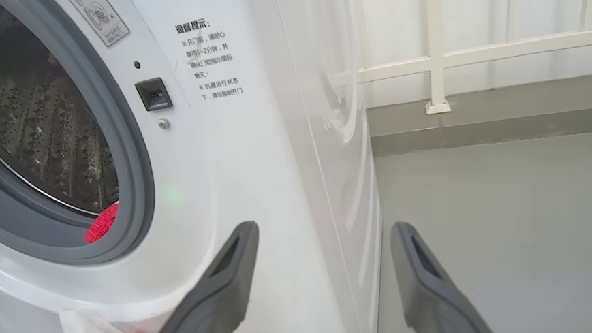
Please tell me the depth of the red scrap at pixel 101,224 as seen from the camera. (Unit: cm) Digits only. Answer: 38.0
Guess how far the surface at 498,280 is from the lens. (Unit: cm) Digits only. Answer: 56.7
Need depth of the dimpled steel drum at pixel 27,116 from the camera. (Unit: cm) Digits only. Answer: 61.5
